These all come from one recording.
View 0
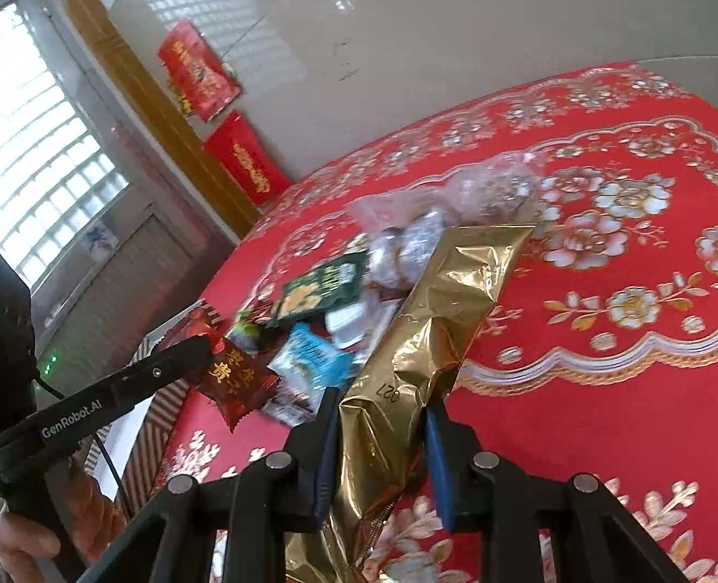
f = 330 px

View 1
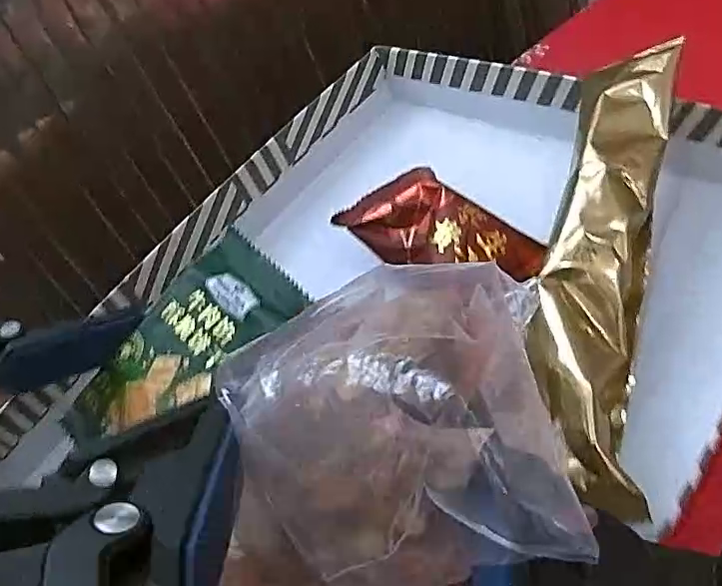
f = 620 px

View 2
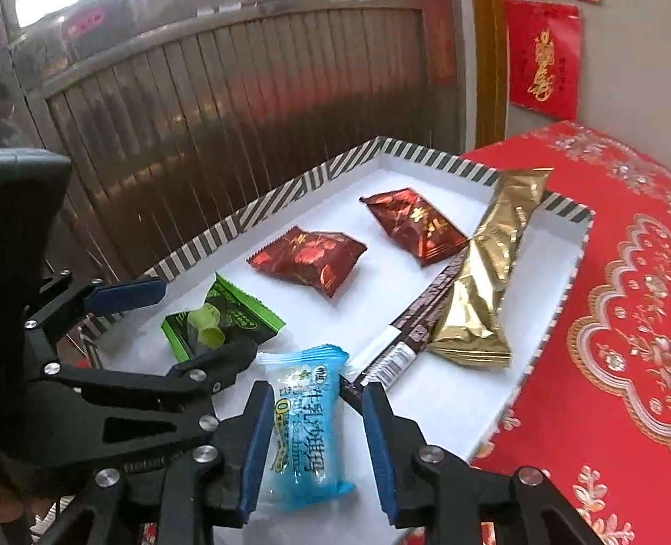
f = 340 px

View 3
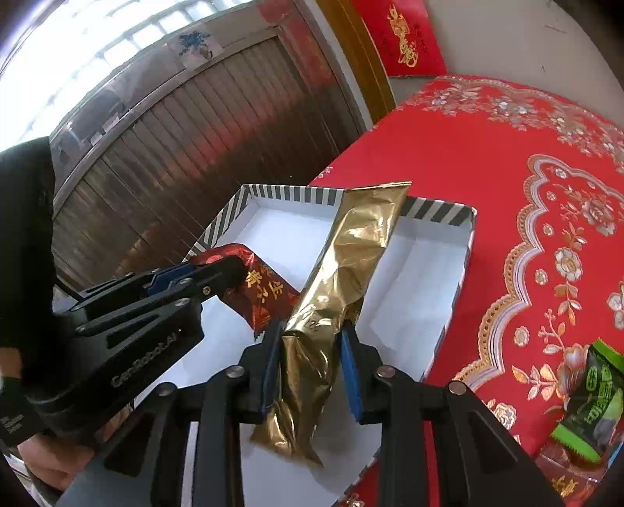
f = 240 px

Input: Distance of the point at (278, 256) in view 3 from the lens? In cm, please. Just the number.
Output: 21.1
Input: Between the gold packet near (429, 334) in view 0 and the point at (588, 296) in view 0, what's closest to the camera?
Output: gold packet near (429, 334) in view 0
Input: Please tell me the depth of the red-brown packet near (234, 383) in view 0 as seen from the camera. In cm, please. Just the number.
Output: 18.5
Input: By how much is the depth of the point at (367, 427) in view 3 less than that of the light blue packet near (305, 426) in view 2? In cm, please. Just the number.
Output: 2.9
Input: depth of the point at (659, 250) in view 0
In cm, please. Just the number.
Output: 13.6
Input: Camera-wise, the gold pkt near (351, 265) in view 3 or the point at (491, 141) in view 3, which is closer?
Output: gold pkt near (351, 265) in view 3
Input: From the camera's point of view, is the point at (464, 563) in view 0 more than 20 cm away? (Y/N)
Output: N.
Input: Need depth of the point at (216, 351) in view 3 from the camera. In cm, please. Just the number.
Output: 17.9
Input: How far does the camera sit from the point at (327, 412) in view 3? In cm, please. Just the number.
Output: 12.0
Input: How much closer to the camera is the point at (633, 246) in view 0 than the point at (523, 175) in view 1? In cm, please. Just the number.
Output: 11.2
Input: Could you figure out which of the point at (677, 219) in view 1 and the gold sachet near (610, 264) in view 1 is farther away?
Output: point at (677, 219) in view 1
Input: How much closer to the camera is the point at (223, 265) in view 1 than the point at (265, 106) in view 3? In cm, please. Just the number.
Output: 19.1
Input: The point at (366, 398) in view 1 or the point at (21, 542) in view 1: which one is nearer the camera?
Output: point at (366, 398) in view 1
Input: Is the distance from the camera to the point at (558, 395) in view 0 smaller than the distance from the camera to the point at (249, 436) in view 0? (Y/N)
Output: Y.
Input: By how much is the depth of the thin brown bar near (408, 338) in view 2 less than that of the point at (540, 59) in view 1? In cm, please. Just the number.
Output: 14.3
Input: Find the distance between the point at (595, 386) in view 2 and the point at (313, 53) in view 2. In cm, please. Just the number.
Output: 50.3
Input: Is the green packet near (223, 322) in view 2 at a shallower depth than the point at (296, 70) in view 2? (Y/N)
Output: Y.
